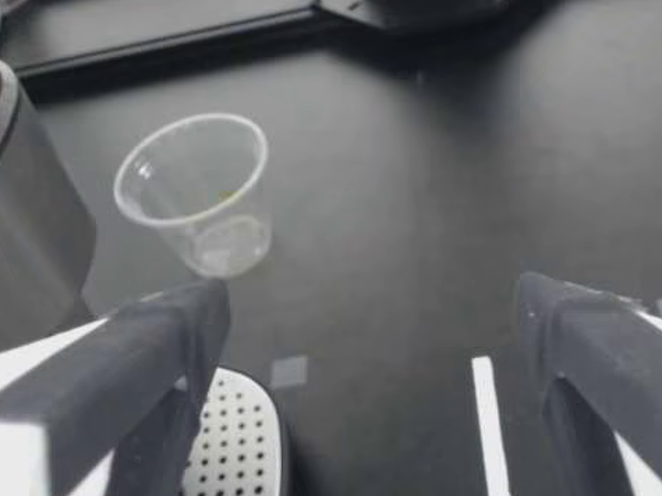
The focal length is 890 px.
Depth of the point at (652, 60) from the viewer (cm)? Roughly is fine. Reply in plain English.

The camera depth at the point at (652, 60) is 56 cm.

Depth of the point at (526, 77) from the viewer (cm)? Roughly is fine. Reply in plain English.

The camera depth at the point at (526, 77) is 58 cm.

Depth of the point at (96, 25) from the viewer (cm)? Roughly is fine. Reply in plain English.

The camera depth at the point at (96, 25) is 75 cm.

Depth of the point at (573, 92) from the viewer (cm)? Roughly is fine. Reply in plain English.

The camera depth at the point at (573, 92) is 56 cm.

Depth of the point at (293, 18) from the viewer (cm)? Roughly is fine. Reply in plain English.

The camera depth at the point at (293, 18) is 66 cm.

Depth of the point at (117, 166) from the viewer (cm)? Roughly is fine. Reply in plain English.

The camera depth at the point at (117, 166) is 63 cm.

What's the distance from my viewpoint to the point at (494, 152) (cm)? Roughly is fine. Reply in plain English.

As far as I can tell, the point at (494, 152) is 54 cm from the camera.

